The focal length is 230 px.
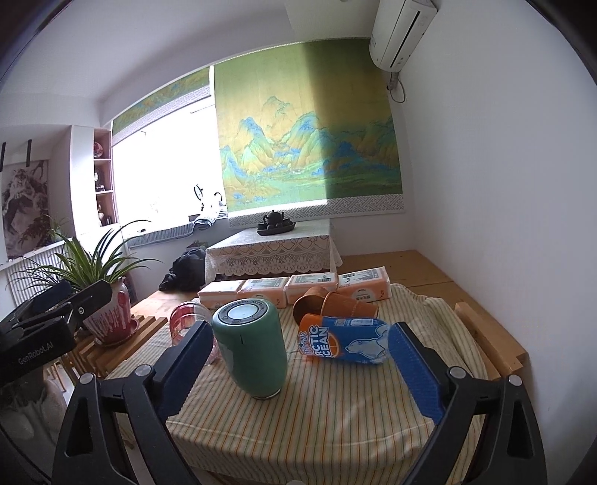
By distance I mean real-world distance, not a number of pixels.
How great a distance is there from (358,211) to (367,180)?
0.848ft

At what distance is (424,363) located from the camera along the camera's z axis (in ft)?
0.23

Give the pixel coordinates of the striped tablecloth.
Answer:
(336, 403)

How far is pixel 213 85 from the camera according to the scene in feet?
5.06

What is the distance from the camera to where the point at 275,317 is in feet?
0.80

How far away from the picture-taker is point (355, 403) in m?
0.23

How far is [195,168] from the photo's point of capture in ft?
8.28

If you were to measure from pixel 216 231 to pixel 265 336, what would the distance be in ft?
6.16

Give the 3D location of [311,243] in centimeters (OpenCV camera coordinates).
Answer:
(6.2, -7.6, 116.6)

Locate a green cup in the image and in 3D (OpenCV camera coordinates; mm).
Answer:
(251, 349), at (-50, 94, 222)

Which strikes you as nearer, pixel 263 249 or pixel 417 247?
pixel 263 249

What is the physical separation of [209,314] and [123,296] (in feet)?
0.87

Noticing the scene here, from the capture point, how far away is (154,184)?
103.73 inches

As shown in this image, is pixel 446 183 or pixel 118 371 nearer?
pixel 118 371

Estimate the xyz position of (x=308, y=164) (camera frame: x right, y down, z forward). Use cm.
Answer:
(7.0, -73.9, 171.0)

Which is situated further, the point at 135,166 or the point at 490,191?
the point at 135,166

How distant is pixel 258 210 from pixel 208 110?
1738mm

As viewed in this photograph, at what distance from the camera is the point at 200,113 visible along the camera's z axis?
2.32 metres

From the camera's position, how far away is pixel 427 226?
1478mm
